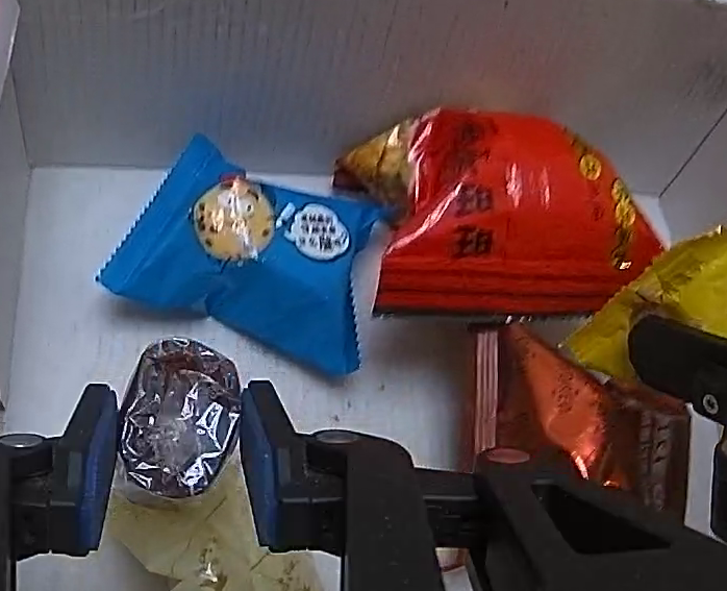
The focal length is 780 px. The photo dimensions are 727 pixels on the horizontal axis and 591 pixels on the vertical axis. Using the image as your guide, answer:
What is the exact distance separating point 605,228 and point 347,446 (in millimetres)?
157

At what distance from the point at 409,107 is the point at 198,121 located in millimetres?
74

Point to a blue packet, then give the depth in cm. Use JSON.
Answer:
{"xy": [239, 256], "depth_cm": 23.4}

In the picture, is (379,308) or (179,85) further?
(179,85)

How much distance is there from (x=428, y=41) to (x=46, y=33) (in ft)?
0.399

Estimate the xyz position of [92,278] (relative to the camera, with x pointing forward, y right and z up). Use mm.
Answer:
(255, -92, 5)

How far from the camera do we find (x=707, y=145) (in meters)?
0.300

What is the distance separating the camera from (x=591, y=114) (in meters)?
0.282

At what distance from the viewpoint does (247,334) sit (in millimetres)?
258

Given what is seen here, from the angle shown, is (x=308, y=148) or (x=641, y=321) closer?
(x=641, y=321)

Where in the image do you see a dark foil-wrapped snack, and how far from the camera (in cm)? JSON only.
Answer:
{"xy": [176, 428], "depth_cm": 14.8}

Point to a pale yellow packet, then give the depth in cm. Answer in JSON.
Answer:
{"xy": [216, 564], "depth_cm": 17.8}

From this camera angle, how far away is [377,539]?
0.268 feet

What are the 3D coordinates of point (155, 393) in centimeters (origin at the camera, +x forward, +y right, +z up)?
(15.0, -4.1, -2.0)

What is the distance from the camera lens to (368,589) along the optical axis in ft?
0.237

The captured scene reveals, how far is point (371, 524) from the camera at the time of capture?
85mm

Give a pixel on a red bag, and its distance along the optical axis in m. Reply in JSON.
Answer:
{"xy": [498, 220], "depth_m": 0.226}

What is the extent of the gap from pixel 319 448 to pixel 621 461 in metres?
0.138

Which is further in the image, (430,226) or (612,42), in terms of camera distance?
(612,42)

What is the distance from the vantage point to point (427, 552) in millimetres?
79

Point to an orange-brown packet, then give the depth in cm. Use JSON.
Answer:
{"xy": [560, 417], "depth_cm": 22.0}

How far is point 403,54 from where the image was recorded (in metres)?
0.246
